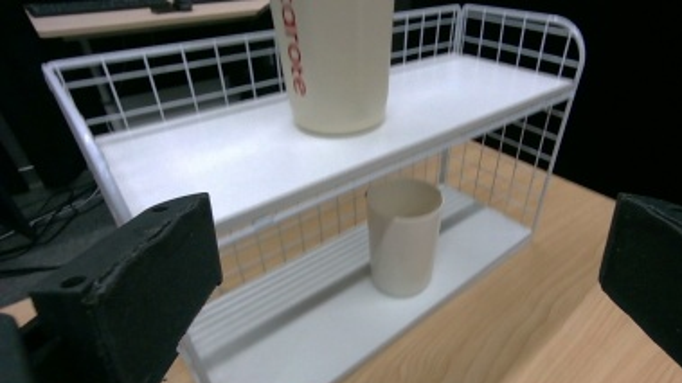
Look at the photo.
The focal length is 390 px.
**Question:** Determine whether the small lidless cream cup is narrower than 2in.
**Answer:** no

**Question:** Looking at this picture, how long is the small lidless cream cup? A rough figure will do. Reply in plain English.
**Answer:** It's 5in long.

